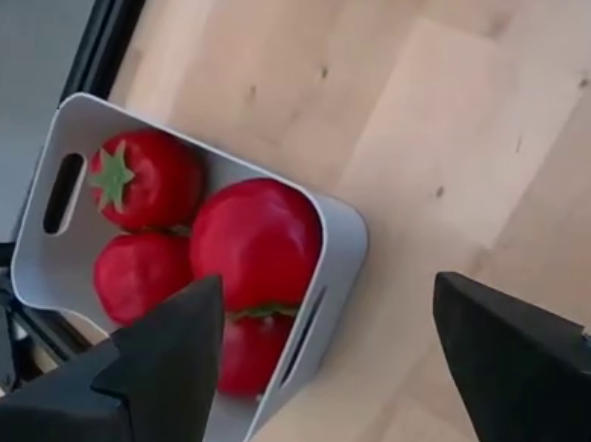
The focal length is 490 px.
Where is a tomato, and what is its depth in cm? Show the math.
Location: (145, 166)
Opposite edges: (90, 184), (202, 174)
Size in the image = √((202 - 90)² + (184 - 174)²) = 112 px
Physical size ≈ 6.8 cm
Distance from the camera = focal length · physical size / size in the image = 490 · 6.8 / 112 = 29.8 cm
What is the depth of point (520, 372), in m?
0.07
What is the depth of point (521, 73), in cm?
24.9
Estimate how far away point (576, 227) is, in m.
0.23
